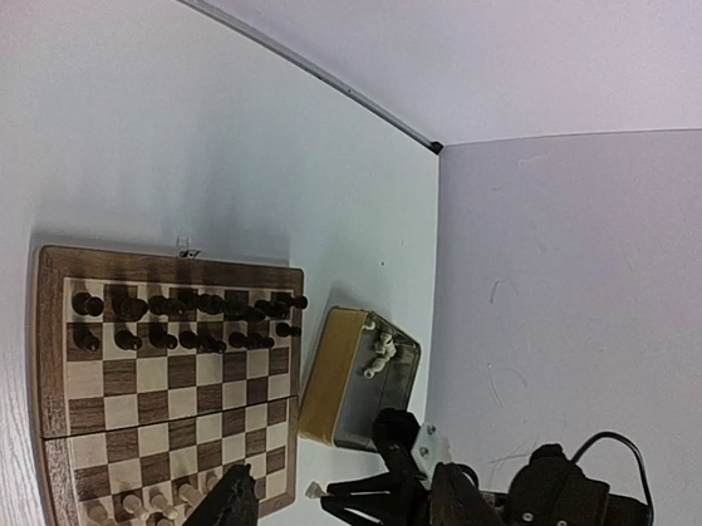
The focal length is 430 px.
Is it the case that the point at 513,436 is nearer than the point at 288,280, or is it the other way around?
the point at 288,280

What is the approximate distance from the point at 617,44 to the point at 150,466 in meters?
0.680

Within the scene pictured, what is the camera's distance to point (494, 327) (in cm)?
79.2

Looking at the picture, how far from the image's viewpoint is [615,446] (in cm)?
63.9

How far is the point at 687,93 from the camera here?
47.6 centimetres

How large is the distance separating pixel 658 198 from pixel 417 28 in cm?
53.1

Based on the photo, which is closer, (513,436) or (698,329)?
(698,329)

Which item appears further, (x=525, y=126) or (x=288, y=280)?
(x=525, y=126)

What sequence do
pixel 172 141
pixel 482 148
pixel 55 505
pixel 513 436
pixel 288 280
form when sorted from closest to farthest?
pixel 55 505
pixel 172 141
pixel 288 280
pixel 513 436
pixel 482 148

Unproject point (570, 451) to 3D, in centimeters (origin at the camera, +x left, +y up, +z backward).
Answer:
(-41.6, -35.5, -68.3)

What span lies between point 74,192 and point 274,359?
0.261 meters

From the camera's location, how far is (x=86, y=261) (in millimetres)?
280

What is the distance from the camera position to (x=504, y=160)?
80.1cm

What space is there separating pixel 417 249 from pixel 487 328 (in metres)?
0.213

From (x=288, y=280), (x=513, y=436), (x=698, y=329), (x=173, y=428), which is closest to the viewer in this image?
(x=173, y=428)

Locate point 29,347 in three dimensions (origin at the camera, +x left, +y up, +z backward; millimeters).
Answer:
(239, -62, -253)

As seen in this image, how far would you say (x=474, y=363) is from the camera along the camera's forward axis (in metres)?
0.810

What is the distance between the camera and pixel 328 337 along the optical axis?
0.543 metres

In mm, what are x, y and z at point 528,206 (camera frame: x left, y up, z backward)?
(-339, 108, -769)

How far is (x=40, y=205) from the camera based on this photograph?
0.267 m

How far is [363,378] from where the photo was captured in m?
0.628

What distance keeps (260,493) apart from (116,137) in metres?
0.393

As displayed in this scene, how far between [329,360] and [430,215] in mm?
404
